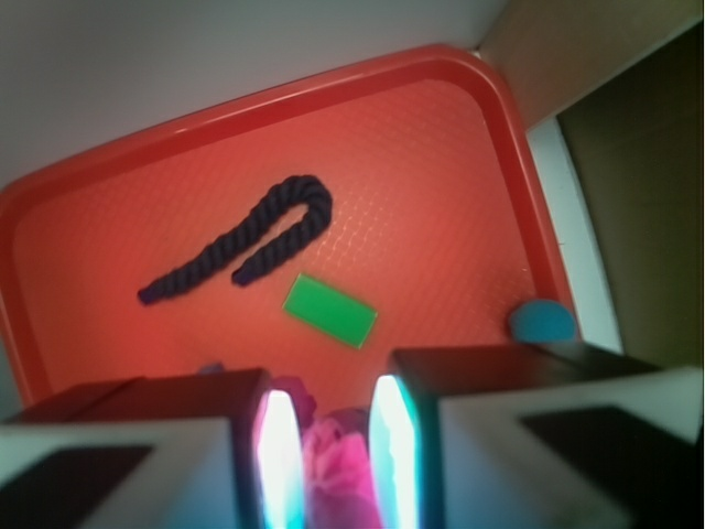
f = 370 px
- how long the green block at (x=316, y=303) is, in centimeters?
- Lengthwise, the green block at (x=316, y=303) comes in at around 5.9 centimeters.
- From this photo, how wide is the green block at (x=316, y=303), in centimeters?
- Width-wise, the green block at (x=316, y=303) comes in at 2.9 centimeters.
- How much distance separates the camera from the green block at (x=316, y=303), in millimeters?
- The range from the camera to the green block at (x=316, y=303) is 247 millimeters.
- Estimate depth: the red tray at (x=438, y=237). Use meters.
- Seen from the camera, the red tray at (x=438, y=237) lies at a depth of 0.261 meters.
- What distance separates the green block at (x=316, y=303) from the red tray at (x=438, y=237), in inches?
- Straight-line distance, the green block at (x=316, y=303) to the red tray at (x=438, y=237): 3.9 inches.
